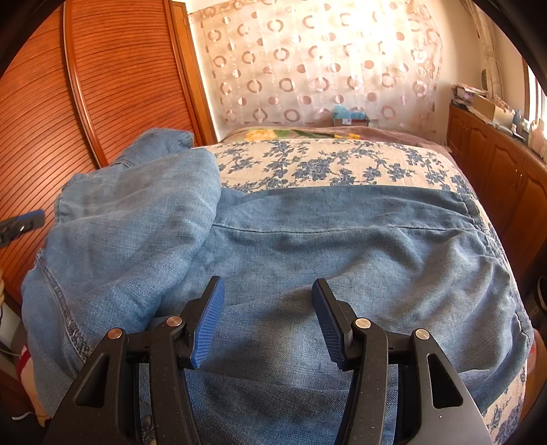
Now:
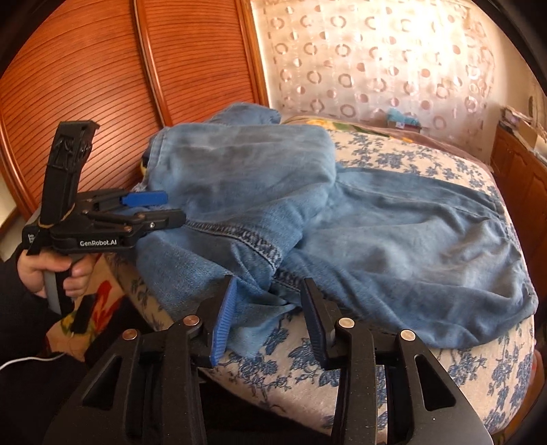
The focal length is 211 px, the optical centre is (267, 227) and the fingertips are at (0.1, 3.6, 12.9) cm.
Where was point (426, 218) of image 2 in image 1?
[356, 257]
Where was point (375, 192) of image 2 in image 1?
[276, 229]
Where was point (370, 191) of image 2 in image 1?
[269, 229]
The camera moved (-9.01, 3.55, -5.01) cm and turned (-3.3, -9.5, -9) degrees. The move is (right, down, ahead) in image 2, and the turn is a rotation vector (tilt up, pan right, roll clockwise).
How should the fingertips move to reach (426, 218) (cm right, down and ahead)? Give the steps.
Match in image 1: (356, 257)
Lens distortion: too large to triangulate
Depth ≈ 18.3 cm
Right of the camera ≈ 17.4 cm
Down from the camera ≈ -0.9 cm
From the fingertips = (right, down, depth) - fingertips = (17.4, -0.9, 18.3) - (0.1, 3.6, 12.9) = (17.3, -4.5, 5.4) cm
Between the fingers? no
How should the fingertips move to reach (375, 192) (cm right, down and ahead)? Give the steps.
Match in image 1: (276, 229)
Lens distortion: too large to triangulate
Depth ≈ 22.5 cm
Right of the camera ≈ 12.8 cm
Down from the camera ≈ -4.1 cm
From the fingertips = (right, down, depth) - fingertips = (12.8, -4.1, 22.5) - (0.1, 3.6, 12.9) = (12.7, -7.7, 9.6) cm
Between the fingers? no
